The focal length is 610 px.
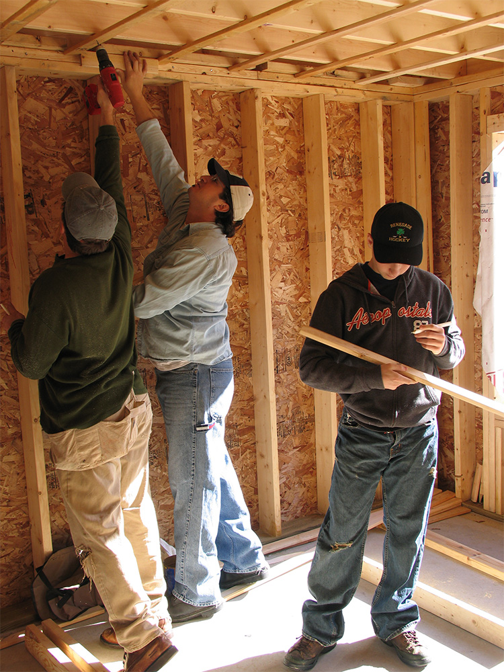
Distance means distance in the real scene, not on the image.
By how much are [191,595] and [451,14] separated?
9.97ft

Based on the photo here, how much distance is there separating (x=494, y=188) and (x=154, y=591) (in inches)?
122

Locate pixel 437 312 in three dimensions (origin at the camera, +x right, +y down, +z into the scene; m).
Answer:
(0.79, -0.10, 2.59)

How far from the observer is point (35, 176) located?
3.02 meters

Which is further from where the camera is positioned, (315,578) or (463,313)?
(463,313)

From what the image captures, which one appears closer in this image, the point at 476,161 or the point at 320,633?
the point at 320,633

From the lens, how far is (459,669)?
259 cm

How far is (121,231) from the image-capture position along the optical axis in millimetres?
2660

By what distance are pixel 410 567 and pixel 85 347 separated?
164 cm

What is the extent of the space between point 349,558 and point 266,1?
2.48 m

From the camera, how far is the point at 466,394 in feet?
7.67

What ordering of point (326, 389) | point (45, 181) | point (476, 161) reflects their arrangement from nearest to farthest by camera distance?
point (326, 389) → point (45, 181) → point (476, 161)

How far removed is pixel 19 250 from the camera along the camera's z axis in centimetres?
287

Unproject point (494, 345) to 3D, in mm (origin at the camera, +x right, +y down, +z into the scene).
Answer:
(1586, 64, 3996)

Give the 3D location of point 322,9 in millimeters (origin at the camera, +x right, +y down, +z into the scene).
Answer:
(352, -1639, 3061)

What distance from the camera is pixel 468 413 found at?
4.31 meters

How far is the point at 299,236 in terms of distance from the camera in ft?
13.1

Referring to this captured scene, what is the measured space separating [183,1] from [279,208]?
5.56 ft

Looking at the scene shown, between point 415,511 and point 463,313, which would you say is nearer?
point 415,511

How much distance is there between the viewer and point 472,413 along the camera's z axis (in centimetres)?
434

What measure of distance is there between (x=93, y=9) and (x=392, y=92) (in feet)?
7.18

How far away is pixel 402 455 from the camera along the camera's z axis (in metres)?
2.51

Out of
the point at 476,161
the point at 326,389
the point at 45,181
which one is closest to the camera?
the point at 326,389
